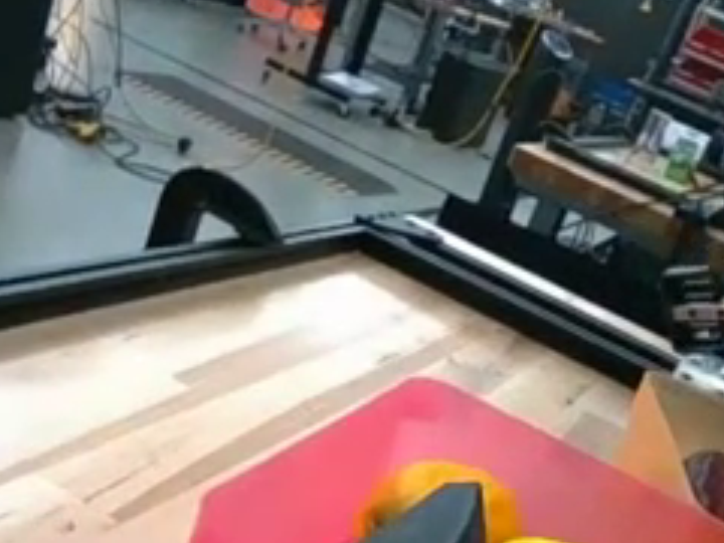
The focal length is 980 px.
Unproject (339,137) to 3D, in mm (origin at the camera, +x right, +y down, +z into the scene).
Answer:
(-92, -710, 5471)

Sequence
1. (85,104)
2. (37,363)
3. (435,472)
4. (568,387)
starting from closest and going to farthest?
(435,472), (37,363), (568,387), (85,104)

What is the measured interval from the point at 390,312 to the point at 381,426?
0.288 m

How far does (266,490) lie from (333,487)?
0.058 meters

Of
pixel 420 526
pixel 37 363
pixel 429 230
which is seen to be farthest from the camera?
pixel 429 230

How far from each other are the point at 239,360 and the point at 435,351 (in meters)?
0.160

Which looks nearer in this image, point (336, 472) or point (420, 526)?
point (420, 526)

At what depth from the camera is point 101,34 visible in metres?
4.843

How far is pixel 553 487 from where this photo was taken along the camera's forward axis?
0.433 metres

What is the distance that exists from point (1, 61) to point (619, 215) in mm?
2752

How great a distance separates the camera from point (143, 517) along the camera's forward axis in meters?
0.411

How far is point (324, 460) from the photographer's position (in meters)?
0.396

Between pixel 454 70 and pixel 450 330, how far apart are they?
5222mm

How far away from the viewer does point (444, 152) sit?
235.48 inches

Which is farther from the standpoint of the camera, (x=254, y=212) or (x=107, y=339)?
(x=254, y=212)

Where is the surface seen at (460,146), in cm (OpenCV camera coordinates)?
(61.1, -75.3, 602.3)

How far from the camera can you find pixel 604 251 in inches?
72.52

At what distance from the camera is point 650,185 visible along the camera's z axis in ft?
6.157

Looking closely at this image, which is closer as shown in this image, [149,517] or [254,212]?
[149,517]

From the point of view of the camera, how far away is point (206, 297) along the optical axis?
646 millimetres

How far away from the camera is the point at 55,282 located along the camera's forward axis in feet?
1.847

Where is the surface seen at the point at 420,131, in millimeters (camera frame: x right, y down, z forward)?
(378, -839, 6054)

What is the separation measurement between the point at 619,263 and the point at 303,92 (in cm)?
456.6
